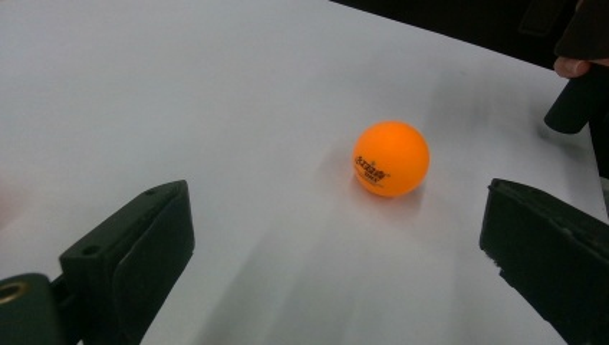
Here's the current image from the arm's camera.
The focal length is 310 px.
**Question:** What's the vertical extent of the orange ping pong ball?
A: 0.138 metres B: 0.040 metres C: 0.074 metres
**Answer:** B

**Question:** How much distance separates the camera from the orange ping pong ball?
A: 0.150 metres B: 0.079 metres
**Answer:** A

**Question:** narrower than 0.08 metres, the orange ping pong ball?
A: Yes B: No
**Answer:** A

